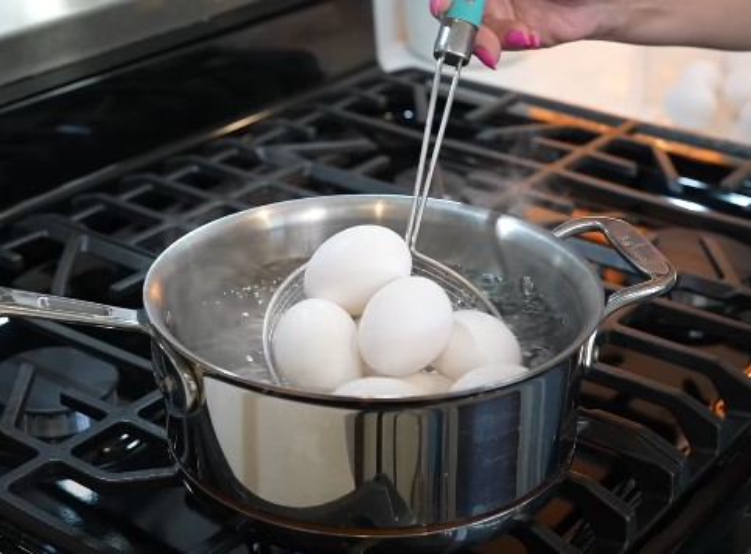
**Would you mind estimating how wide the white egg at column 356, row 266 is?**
0.038 meters

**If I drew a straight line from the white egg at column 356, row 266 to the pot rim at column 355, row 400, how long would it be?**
0.142 meters

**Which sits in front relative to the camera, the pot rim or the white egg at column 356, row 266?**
the pot rim

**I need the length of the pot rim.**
0.217 meters

